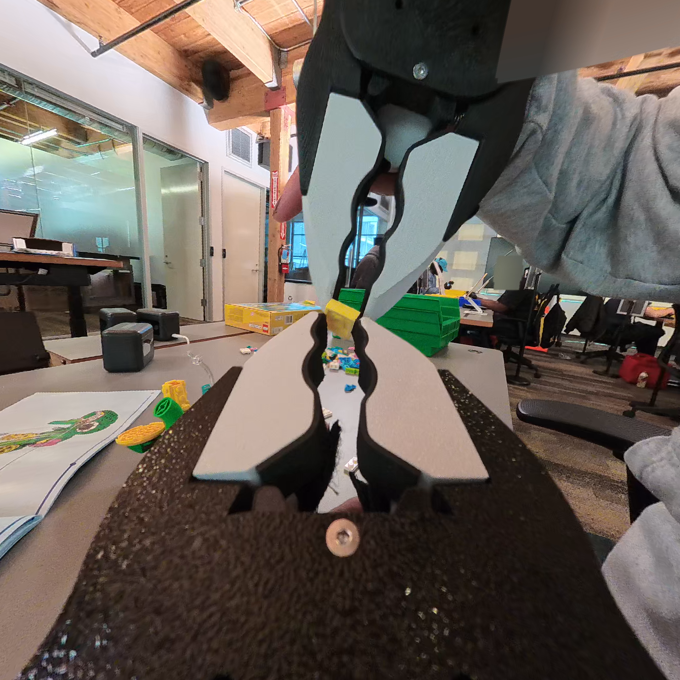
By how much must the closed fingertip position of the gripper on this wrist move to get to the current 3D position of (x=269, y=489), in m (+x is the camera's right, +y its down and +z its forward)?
(-0.015, 0.041, -0.084)

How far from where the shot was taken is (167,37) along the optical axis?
3.269 m

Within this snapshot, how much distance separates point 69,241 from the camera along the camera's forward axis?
9.993 ft

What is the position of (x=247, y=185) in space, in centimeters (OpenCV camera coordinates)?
(-159.3, -266.4, 492.7)

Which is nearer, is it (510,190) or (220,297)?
(510,190)

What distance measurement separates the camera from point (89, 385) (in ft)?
1.160

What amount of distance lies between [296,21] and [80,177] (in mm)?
2798

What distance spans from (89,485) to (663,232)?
0.454m

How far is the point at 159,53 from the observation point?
3306 millimetres

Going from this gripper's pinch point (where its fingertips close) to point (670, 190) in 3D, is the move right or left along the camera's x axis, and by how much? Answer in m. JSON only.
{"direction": "right", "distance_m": 0.240}

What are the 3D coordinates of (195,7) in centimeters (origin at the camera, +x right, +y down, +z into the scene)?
(-125.1, -287.8, 247.3)

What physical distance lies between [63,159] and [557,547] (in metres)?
4.478

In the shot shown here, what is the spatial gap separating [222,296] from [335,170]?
5.176 metres

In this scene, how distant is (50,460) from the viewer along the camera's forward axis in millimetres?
204

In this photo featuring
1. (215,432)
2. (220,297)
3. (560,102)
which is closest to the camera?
(215,432)

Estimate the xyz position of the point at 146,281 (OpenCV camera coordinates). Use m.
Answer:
(-2.502, -0.764, 3.694)

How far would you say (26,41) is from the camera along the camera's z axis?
99.13 inches

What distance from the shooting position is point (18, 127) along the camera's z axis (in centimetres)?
264.4

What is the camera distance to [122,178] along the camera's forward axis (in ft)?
11.097

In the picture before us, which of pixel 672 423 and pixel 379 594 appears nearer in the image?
pixel 379 594

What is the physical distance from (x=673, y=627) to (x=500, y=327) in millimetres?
3361

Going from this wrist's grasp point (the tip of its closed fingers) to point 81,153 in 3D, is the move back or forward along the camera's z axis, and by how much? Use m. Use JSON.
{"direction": "forward", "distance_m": 2.892}

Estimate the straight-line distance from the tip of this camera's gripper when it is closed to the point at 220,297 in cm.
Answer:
508.9

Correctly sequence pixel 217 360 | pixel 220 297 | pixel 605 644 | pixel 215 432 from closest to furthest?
pixel 605 644 < pixel 215 432 < pixel 217 360 < pixel 220 297

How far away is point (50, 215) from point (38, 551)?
4.132 metres

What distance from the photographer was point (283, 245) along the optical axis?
3.919 meters
